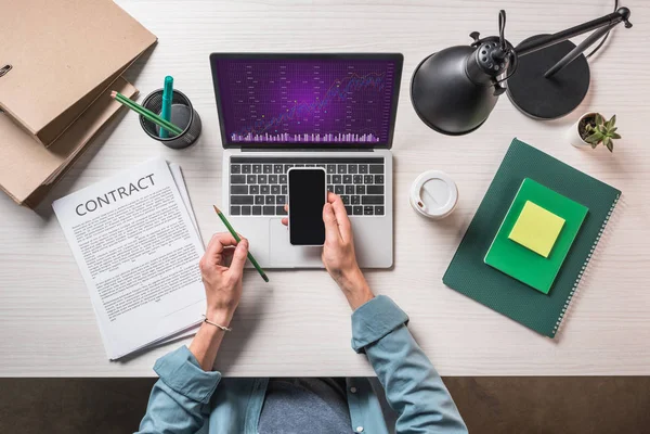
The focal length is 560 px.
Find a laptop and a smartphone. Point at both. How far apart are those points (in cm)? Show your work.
Laptop: at (308, 136), depth ~ 100.5 cm
Smartphone: at (307, 205), depth ~ 97.8 cm
Offset in the image plane ~ 12.4 cm
Depth offset = 100.5 - 97.8 = 2.7 cm
Total distance = sqrt(offset in the image plane**2 + depth offset**2) = sqrt(12.4**2 + 2.7**2) = 12.7 cm
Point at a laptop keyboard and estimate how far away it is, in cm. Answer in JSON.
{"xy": [273, 187], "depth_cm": 101.4}
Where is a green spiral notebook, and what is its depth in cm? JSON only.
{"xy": [492, 219], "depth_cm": 102.8}
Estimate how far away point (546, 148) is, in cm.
104.5
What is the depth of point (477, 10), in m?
1.06
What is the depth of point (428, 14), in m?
1.06
